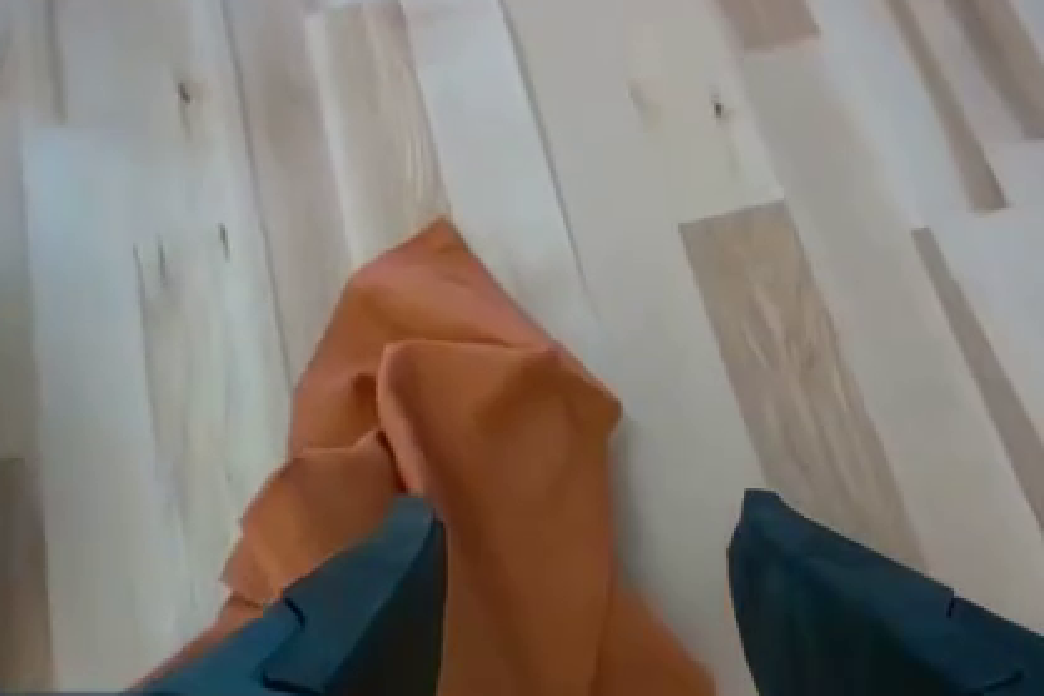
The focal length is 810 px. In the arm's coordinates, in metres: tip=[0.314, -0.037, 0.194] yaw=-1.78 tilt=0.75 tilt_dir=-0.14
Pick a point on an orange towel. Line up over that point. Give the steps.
Orange towel: at (449, 411)
Spot straight below the gripper: (582, 646)
Gap right in the picture ≈ -0.035 m
Gap up in the picture ≈ 0.061 m
Picture right, in the arm's axes = (cos(yaw), sin(yaw)) = (cos(-1.78), sin(-1.78)) = (-0.208, -0.978)
Picture up, in the arm's axes = (-sin(yaw), cos(yaw)) = (0.978, -0.208)
Move = gap right × picture right + gap up × picture up = -0.035 × (-0.208, -0.978) + 0.061 × (0.978, -0.208) = (0.067, 0.022) m
New position = tip + move = (0.314, -0.037) + (0.067, 0.022) = (0.381, -0.015) m
Distance to move = √(0.067² + 0.022²) = 0.071 m
Lined up before the move (within 0.02 m)? 0.071 ≥ 0.02, so no
